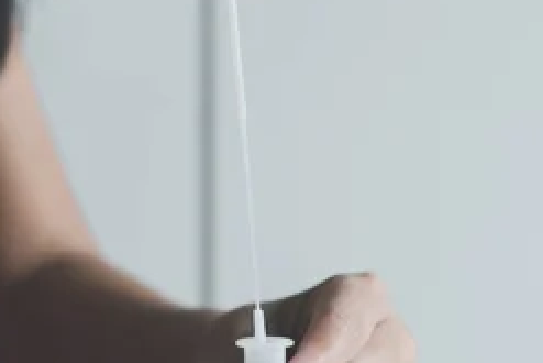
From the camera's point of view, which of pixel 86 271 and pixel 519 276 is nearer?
pixel 86 271

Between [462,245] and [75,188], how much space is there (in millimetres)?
466

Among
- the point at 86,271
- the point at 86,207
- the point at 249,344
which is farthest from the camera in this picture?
the point at 86,207

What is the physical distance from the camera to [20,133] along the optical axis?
1140 millimetres

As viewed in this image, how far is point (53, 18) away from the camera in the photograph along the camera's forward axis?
1878 millimetres

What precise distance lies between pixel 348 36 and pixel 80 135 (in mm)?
333

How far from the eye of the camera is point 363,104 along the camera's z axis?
1.91 meters

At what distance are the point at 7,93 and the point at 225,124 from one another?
2.46 ft

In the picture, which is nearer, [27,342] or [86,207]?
[27,342]

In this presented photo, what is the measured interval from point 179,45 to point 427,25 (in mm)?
292

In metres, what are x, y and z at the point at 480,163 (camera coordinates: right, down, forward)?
(0.25, -0.02, 1.93)

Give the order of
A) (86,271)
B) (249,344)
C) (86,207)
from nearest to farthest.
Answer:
1. (249,344)
2. (86,271)
3. (86,207)

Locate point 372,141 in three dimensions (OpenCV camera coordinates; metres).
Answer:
(0.12, -0.05, 1.91)

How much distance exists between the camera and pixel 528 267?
1947 mm

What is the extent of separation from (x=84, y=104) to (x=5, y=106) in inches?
28.5

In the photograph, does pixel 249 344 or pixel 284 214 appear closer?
pixel 249 344

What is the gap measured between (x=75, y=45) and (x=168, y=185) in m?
0.20

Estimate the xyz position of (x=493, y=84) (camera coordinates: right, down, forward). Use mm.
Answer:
(260, -113, 1924)

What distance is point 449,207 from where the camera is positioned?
1.93m

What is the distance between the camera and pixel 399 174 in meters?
1.92

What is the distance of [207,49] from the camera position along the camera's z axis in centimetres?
188

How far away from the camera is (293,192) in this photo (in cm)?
192

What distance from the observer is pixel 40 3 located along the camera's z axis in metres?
1.88
